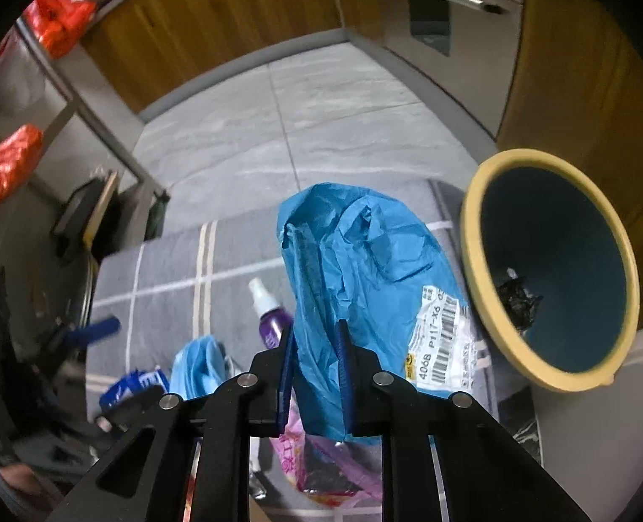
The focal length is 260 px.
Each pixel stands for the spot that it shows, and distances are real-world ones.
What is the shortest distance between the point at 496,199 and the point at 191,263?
0.360m

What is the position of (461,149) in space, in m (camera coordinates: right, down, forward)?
(0.354, -0.282, 0.546)

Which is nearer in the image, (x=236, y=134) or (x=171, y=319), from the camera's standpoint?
(x=171, y=319)

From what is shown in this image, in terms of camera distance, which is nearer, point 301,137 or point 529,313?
point 529,313

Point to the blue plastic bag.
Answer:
(358, 258)

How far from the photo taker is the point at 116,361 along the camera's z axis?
238 millimetres

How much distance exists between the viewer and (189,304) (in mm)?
251

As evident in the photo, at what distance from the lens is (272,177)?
619 millimetres

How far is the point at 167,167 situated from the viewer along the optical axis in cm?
78.1

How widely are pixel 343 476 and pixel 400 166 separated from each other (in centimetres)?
58.4

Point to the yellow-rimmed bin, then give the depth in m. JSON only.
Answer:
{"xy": [468, 224], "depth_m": 0.187}

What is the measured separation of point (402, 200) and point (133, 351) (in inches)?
13.85

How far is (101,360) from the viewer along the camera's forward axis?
0.797ft

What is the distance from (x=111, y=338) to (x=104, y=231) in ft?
1.563

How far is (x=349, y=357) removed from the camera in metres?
0.089

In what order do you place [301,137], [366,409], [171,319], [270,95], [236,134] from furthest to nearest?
1. [270,95]
2. [236,134]
3. [301,137]
4. [171,319]
5. [366,409]

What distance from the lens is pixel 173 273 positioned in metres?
0.273

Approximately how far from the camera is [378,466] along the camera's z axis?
15.3 centimetres

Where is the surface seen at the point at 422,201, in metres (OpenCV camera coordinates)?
(0.101, -0.060, 0.240)
